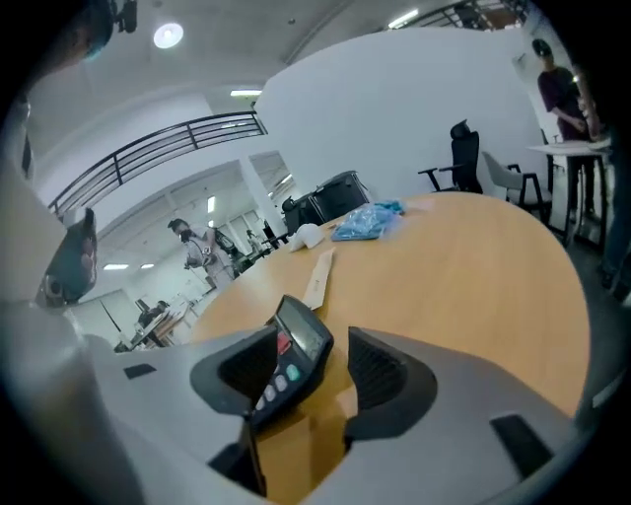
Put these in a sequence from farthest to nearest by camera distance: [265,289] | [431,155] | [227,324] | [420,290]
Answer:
[431,155] > [265,289] > [227,324] > [420,290]

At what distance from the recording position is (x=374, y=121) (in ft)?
4.82

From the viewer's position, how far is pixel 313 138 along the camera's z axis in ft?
6.92

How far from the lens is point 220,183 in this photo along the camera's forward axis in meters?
3.02

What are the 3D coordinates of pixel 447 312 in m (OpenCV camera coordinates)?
(0.130, 0.058, 0.113)

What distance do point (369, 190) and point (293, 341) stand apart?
2319mm

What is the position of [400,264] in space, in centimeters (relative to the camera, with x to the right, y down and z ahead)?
(13.5, 1.8, 21.7)

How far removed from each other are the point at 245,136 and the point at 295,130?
3.548 feet

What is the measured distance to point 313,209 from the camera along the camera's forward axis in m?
2.32

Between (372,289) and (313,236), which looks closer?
(372,289)

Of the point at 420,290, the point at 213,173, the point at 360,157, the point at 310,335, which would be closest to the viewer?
the point at 310,335

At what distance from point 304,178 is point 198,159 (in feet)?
6.31

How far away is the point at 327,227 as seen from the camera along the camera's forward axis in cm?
72.0

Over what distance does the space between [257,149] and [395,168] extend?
249.2cm

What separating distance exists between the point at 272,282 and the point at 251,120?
389.7 cm

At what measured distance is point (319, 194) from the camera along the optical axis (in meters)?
1.84

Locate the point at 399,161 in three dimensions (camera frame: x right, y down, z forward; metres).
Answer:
(1.075, -1.173, 1.573)

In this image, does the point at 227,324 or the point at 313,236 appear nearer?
the point at 227,324

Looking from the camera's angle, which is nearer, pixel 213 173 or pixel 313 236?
pixel 313 236

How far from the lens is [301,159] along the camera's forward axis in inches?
97.91

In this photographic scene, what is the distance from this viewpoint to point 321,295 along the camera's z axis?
22.1cm

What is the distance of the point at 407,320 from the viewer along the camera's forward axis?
0.433ft

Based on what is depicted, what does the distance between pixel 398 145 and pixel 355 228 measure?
1.91 meters
